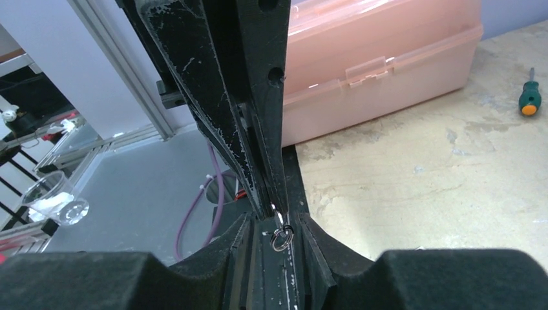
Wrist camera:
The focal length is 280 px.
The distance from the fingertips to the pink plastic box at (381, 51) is 41.0 cm.
